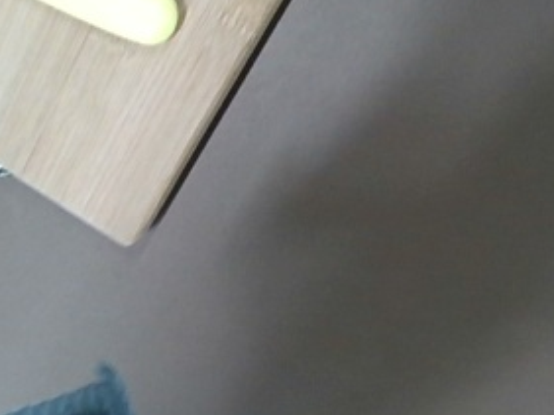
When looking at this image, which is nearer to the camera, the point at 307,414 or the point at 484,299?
the point at 484,299

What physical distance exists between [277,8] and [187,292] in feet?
0.407

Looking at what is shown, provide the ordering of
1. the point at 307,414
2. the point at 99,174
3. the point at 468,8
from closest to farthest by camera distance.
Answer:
the point at 468,8 < the point at 99,174 < the point at 307,414

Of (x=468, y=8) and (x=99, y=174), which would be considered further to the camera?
(x=99, y=174)

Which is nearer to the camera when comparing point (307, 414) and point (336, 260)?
point (336, 260)

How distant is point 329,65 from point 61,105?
0.104 meters

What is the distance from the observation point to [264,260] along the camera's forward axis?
31.5 centimetres

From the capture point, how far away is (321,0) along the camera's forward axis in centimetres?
28.0

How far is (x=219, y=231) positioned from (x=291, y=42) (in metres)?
0.083

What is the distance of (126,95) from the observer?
28.9 cm

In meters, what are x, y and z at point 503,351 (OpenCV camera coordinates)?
(0.093, 0.059, 0.308)

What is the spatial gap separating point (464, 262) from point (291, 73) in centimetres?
10.0

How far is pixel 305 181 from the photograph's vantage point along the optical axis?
0.301 m

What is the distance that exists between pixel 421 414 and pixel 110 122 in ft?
0.581

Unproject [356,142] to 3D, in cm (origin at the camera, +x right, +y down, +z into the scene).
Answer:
(3.1, -2.5, 29.3)

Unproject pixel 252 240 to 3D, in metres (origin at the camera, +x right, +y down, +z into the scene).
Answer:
(-0.010, 0.014, 0.314)

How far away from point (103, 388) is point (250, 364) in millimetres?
156

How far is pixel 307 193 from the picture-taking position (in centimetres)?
30.3

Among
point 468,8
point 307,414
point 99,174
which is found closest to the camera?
point 468,8

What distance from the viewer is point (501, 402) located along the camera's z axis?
1.033ft

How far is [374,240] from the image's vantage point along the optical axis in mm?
303

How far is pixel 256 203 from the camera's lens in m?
0.309

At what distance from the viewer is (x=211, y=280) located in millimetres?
323
